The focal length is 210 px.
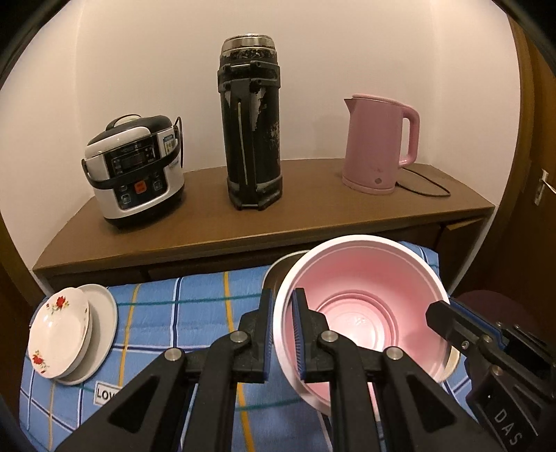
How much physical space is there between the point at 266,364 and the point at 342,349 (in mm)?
29

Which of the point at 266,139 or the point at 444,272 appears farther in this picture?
the point at 444,272

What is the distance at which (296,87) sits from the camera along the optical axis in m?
0.539

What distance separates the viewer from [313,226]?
35.5 cm

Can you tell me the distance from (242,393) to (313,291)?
15.0 centimetres

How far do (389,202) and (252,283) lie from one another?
34.5cm

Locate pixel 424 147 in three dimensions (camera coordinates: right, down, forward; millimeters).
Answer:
(648, -413, 736)

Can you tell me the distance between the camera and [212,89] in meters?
0.494

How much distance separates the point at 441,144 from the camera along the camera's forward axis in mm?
677

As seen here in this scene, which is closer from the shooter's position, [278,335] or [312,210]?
[278,335]

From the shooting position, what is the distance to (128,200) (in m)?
0.316

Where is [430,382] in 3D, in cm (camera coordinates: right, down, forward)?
(5.0, 4.7, 4.6)

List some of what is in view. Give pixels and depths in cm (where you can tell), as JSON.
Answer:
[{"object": "rose-patterned dish", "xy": [58, 333]}, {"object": "rice cooker", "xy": [136, 170], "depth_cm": 29.8}, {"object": "wooden shelf", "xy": [312, 208], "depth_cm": 40.5}, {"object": "pink plastic bowl", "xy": [361, 306], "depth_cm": 15.7}, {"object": "blue checked cloth", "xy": [195, 313], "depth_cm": 26.7}, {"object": "tall black flask", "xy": [250, 121], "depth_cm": 29.7}]

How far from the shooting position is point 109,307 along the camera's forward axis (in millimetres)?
256

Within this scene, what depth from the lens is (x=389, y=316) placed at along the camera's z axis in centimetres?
14.5

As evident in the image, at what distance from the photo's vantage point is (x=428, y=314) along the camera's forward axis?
106 mm

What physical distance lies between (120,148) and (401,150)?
3.059 ft

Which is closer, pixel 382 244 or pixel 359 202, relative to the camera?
pixel 382 244
